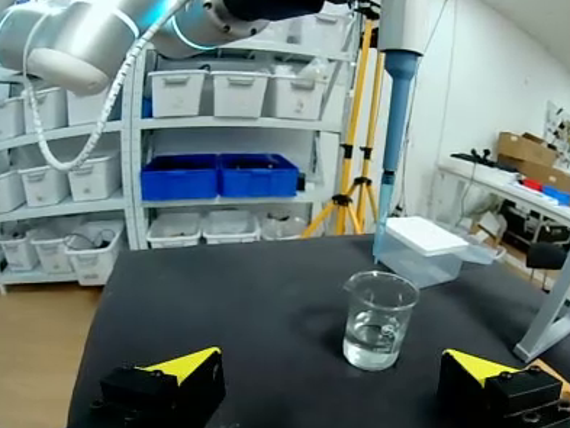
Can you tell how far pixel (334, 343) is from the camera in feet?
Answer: 1.0 feet
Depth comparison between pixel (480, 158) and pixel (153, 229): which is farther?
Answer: Pixel (480, 158)
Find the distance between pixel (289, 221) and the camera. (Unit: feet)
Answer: 6.3 feet
